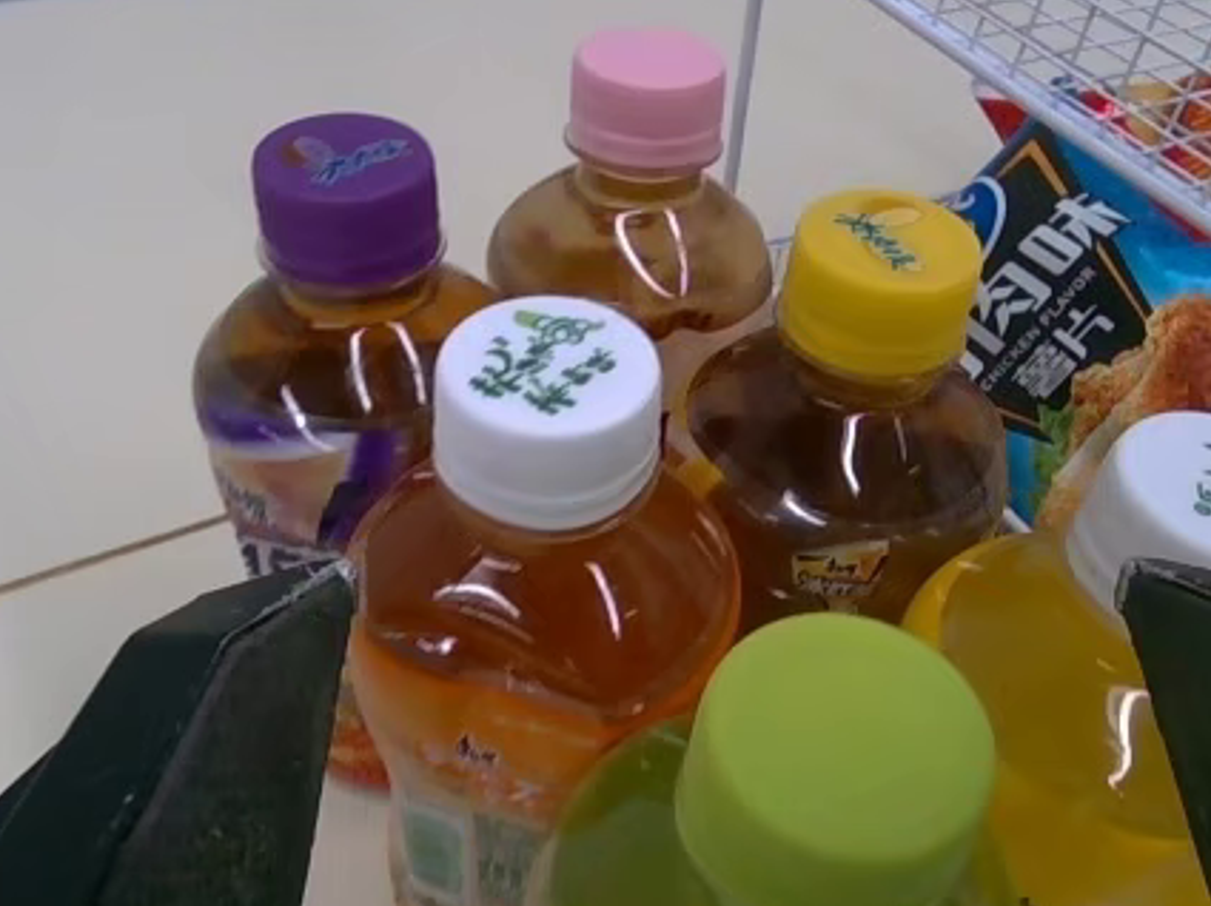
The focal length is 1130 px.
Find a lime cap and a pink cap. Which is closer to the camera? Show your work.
Lime cap: at (842, 756), depth: about 10.1 cm
Pink cap: at (645, 81), depth: about 20.4 cm
Compare the depths: 10.1 < 20.4
Closer to the camera: lime cap
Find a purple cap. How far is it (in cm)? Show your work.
Position in the image: (346, 180)
Edges: (258, 209), (434, 193)
Apparent span = sqrt((434 - 258)^2 + (209 - 193)^2) = 177 px
Actual span: about 2.7 cm
Depth = focal length * actual span / apparent span = 1130 * 2.7 / 177 = 17.2 cm
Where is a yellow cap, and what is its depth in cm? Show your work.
Position in the image: (884, 266)
Edges: (788, 265), (969, 301)
Apparent span = sqrt((969 - 788)^2 + (301 - 265)^2) = 185 px
Actual span: about 2.8 cm
Depth = focal length * actual span / apparent span = 1130 * 2.8 / 185 = 17.1 cm
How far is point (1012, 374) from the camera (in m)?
0.28
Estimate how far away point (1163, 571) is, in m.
0.10
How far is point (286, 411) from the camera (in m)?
0.19
